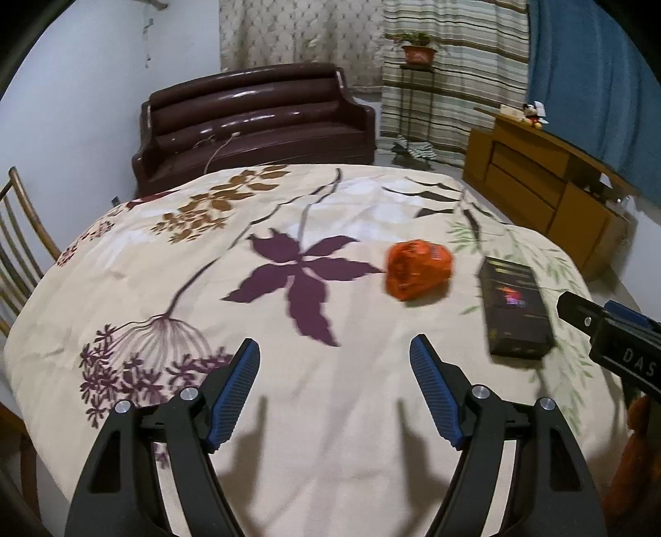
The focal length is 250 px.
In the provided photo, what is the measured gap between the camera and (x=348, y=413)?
5.03 inches

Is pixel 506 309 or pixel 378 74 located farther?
pixel 378 74

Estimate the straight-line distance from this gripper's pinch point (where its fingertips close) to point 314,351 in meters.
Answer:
0.032

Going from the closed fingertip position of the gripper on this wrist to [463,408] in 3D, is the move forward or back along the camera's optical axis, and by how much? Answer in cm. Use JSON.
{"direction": "back", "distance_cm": 6.5}

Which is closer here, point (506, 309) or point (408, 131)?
point (506, 309)

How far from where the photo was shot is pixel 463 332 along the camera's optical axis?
0.538 ft

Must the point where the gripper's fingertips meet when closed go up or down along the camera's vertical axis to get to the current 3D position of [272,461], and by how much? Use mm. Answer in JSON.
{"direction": "down", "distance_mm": 62}

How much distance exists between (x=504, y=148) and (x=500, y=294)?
5.756ft

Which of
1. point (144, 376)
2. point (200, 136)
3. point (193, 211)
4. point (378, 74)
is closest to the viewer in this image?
point (144, 376)

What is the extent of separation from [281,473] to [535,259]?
0.306 m

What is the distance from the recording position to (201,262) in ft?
0.720

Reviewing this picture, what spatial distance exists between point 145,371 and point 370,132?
6.884 ft

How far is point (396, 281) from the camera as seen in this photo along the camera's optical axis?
0.184 meters

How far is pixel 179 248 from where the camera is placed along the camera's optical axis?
23.9 centimetres

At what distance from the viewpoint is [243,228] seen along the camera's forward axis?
0.258 metres

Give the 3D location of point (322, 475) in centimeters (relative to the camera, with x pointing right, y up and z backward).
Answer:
(-0.6, -10.2, -10.2)

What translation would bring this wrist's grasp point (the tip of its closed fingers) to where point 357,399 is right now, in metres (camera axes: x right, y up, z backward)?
(0.013, -0.035, -0.003)

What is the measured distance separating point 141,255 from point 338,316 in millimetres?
242

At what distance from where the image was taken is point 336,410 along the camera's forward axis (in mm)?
129

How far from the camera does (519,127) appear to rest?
3.423 feet

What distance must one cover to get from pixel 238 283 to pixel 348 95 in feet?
7.798

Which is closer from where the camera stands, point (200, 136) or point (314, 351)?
point (314, 351)

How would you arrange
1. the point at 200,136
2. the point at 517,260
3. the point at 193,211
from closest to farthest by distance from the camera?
the point at 517,260
the point at 193,211
the point at 200,136

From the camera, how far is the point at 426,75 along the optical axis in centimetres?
153.9

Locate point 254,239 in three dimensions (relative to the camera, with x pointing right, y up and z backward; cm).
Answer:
(-7.9, 3.8, -24.2)

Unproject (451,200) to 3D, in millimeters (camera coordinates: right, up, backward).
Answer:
(174, 115, -337)

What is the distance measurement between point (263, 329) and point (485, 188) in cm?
200.5
